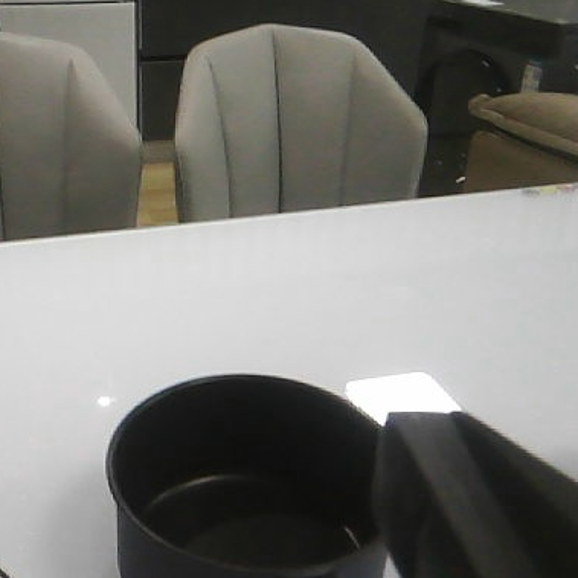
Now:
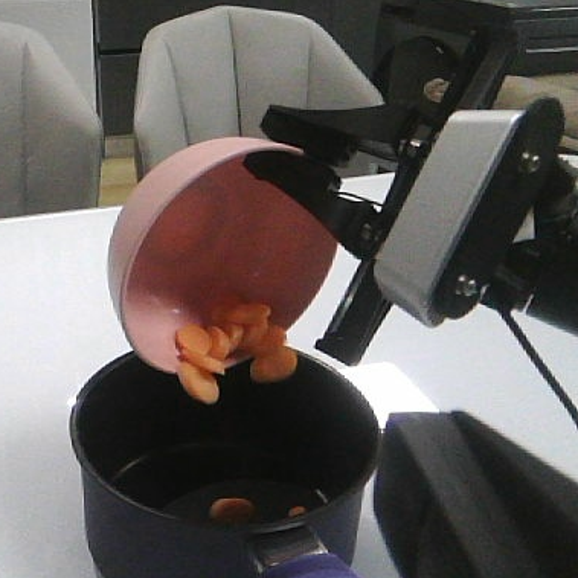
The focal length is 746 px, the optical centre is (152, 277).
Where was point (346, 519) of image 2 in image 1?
[375, 565]
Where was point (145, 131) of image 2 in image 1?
[185, 151]
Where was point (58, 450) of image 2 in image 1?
[93, 476]
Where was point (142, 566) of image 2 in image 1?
out of view
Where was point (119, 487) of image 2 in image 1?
[146, 520]
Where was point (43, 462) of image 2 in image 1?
[78, 488]
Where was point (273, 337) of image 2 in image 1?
moved
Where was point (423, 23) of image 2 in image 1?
[469, 38]
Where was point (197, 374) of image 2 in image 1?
moved
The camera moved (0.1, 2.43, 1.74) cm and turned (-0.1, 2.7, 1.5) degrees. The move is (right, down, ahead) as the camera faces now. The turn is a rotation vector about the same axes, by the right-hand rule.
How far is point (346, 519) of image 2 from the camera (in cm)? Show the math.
Match in image 1: (375, 565)
Lens distortion: small
Without the rotation = (375, 565) rotated by (0.1, -2.7, -1.5) degrees = (344, 554)
Parallax in y = 554 - 519 = 35 px
Pixels from centre = 554 - 277 = 277 px
Depth = (focal length · move down - pixels from centre · move ahead) / parallax = (746 · 2.43 - 277 · 1.74) / 35 = (1812.78 - 481.98) / 35 = 1330.8 / 35 = 38.0 cm
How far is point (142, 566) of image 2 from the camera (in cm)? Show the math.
Match in image 1: out of view, so can't triangulate
Depth ≈ 38.2 cm
